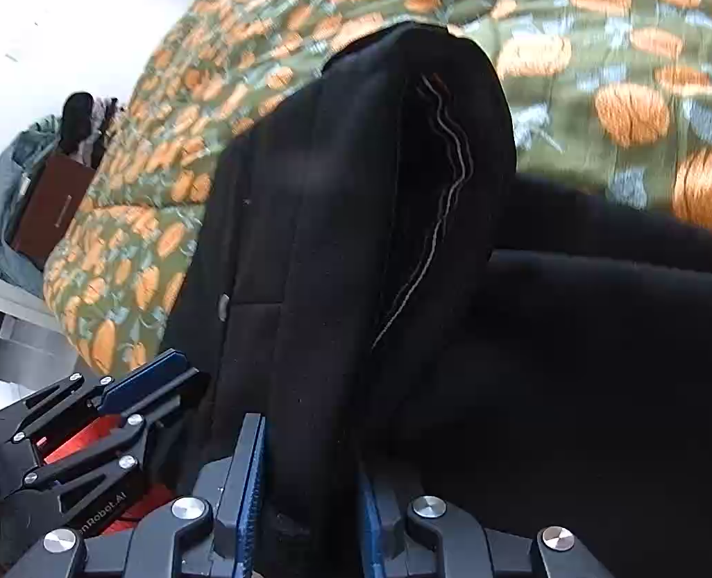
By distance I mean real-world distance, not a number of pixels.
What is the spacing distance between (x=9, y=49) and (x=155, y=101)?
153.8cm

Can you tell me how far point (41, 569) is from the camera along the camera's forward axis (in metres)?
0.048

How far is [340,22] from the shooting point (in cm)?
34.0

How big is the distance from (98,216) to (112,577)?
673mm

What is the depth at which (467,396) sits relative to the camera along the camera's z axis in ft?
0.456

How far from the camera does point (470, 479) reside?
0.130m

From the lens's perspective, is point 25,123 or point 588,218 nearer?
point 588,218

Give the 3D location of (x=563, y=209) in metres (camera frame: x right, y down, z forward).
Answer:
(0.080, -0.031, 0.149)

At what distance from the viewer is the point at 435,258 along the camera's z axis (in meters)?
0.106

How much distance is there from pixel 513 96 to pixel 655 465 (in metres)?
0.176

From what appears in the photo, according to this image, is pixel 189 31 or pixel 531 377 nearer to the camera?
pixel 531 377

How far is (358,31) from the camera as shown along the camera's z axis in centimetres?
31.5

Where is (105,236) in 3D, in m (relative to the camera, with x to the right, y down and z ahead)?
(-0.319, -0.073, 0.482)

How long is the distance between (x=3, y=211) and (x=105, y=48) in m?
0.940

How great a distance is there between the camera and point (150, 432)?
0.162m

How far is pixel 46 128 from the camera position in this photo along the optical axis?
1400mm

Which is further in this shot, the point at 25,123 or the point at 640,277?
the point at 25,123

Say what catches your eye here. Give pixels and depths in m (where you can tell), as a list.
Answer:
- pants (354,228): 0.097 m
- quilt (645,14)
